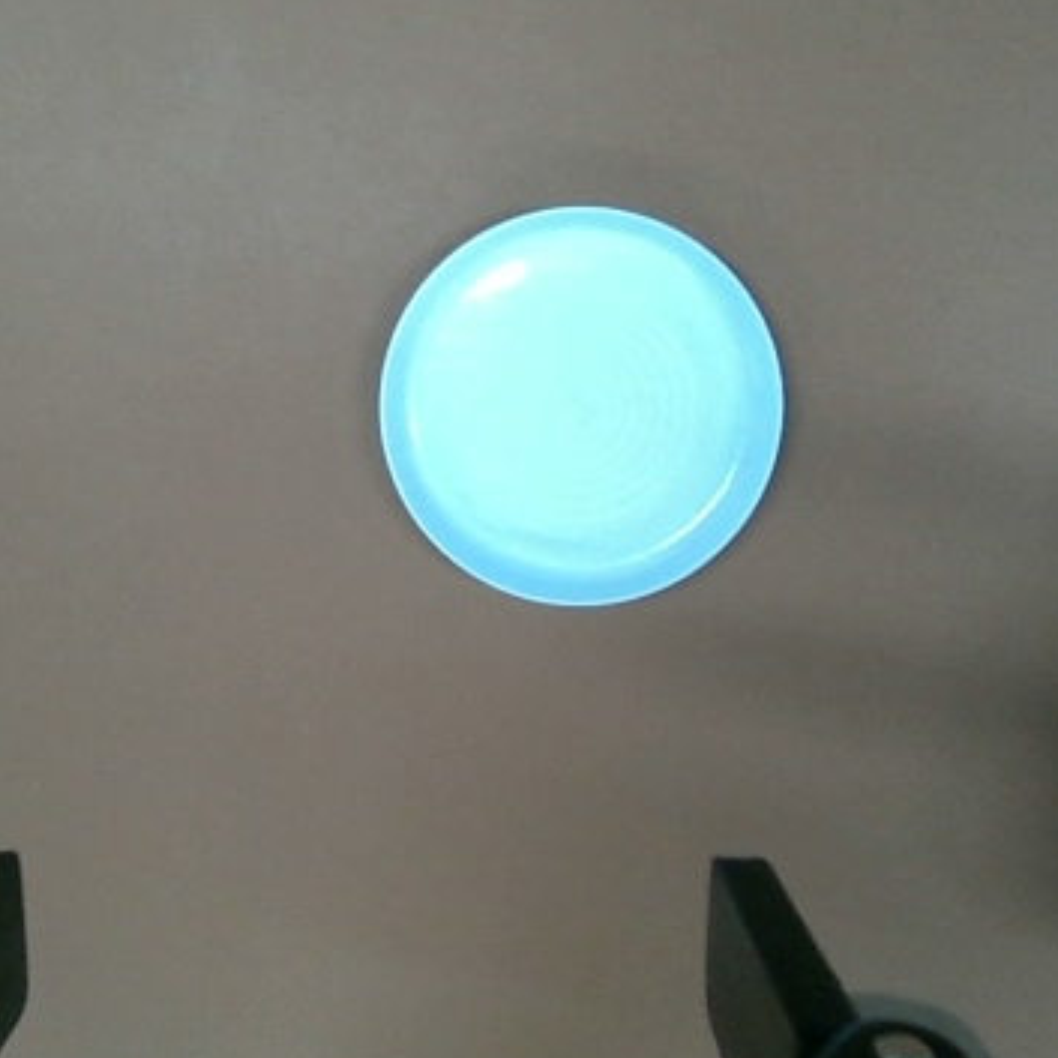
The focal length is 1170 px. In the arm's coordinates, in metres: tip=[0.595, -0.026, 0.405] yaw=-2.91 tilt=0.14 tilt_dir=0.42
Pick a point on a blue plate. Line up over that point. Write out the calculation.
Blue plate: pixel (579, 406)
Going straight down, the gripper lands at: (532, 516)
Error right in the picture ≈ 0.023 m
Error up in the picture ≈ 0.053 m
Picture right, in the arm's axes = (cos(yaw), sin(yaw)) = (cos(-2.91), sin(-2.91)) = (-0.973, -0.230)
Picture up, in the arm's axes = (-sin(yaw), cos(yaw)) = (0.230, -0.973)
Move = error right × picture right + error up × picture up = 0.023 × (-0.973, -0.230) + 0.053 × (0.230, -0.973) = (-0.010, -0.057) m
Goal = tip + move = (0.595, -0.026) + (-0.010, -0.057) = (0.585, -0.083) m
Distance to move = √((-0.010)² + (-0.057)²) = 0.058 m
Lined up already (within 0.02 m)? 0.058 ≥ 0.02, so no
